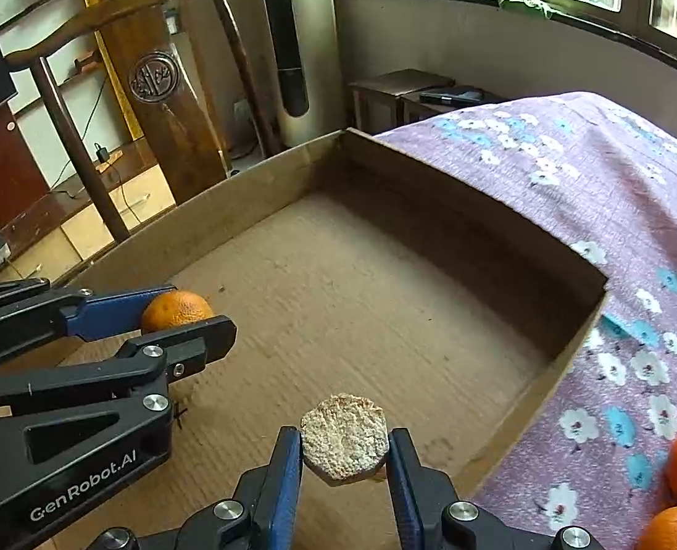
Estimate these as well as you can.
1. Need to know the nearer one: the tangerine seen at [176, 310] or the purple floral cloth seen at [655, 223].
It looks like the tangerine is nearer.
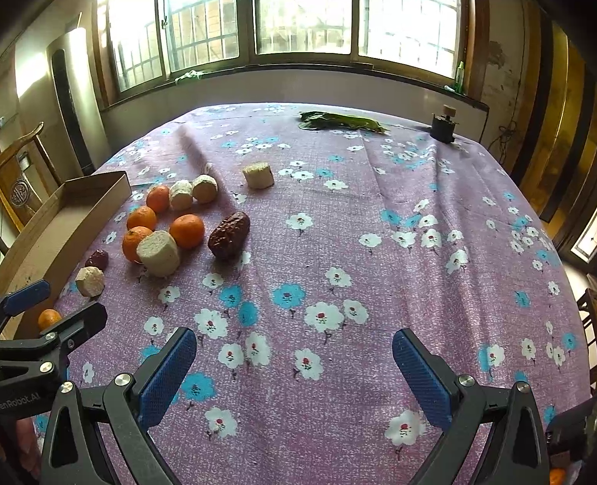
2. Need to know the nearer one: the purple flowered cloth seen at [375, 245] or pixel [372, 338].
It looks like pixel [372, 338] is nearer.
